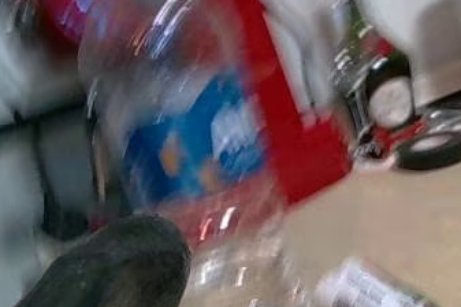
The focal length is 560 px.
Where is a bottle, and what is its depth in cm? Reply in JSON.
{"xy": [178, 115], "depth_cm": 21.8}
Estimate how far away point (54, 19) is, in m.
0.421
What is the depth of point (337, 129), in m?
0.537
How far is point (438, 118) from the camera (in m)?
0.636
